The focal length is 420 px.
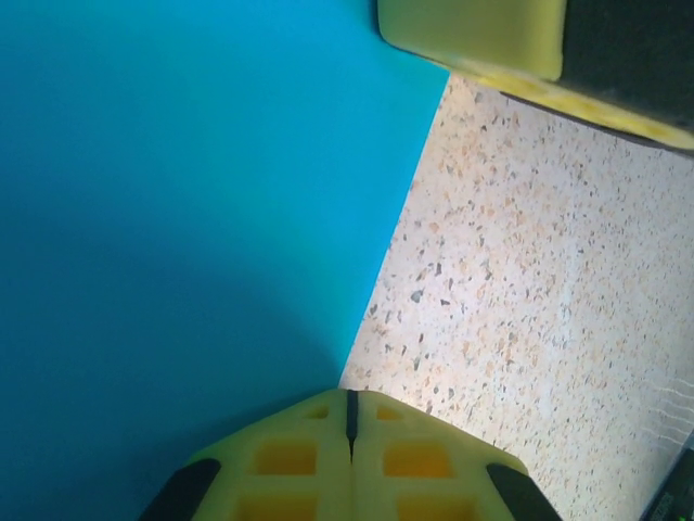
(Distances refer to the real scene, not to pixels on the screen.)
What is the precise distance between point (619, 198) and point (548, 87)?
0.148 meters

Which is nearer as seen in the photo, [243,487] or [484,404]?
[243,487]

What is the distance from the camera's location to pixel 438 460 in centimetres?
7.0

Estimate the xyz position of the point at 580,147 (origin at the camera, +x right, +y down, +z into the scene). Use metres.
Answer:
(0.086, -0.041, 0.153)

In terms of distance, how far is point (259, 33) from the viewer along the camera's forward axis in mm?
70

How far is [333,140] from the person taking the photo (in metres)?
0.083

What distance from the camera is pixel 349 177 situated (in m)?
0.087

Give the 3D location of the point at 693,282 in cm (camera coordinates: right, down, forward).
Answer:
(24.5, 1.6, 29.6)

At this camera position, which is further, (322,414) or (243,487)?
(322,414)

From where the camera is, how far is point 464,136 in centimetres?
10.9

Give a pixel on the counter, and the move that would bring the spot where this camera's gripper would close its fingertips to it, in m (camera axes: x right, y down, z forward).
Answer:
[521,282], offset (0.056, -0.027, 0.046)

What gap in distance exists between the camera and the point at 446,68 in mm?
94

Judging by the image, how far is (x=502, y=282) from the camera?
13.2 centimetres

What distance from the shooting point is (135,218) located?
63 mm

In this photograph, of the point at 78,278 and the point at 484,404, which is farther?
the point at 484,404

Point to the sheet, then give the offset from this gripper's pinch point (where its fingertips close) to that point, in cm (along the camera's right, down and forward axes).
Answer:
(162, 217), offset (-3.0, -4.1, -2.7)
